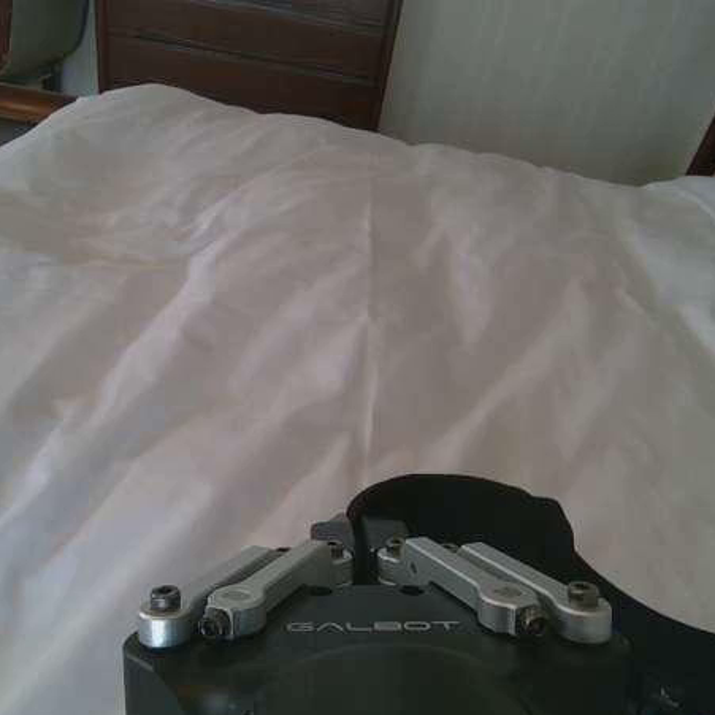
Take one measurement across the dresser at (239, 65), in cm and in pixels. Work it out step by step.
Real size: about 112.1 cm
Endpoints: (99, 65), (389, 65)
Size in pixels = 389 - 99 = 290 px
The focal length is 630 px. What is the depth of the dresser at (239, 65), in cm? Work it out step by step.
Distance = focal length * real size / size in pixels = 630 * 112.1 / 290 = 243.5 cm
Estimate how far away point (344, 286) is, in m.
0.599
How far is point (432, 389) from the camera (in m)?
0.497
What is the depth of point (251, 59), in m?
2.374
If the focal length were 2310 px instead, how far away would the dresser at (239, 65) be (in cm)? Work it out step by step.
Distance = focal length * real size / size in pixels = 2310 * 112.1 / 290 = 892.9 cm
